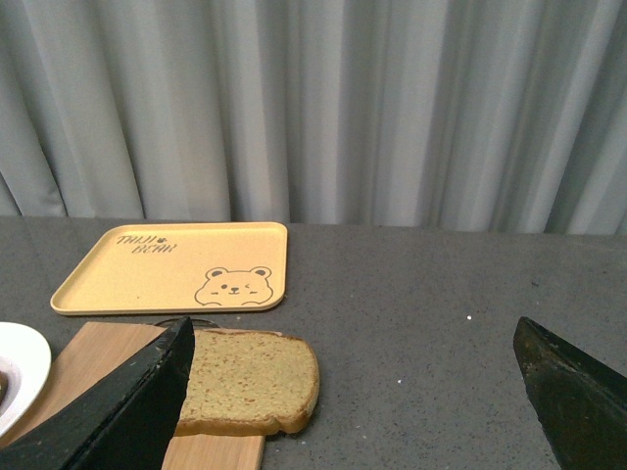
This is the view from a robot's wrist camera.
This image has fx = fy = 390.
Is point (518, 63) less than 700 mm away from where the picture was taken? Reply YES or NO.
YES.
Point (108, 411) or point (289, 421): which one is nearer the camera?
Point (108, 411).
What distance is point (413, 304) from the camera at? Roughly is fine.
~525 mm.
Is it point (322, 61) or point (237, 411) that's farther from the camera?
Point (322, 61).
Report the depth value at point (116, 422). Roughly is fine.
~67 mm.
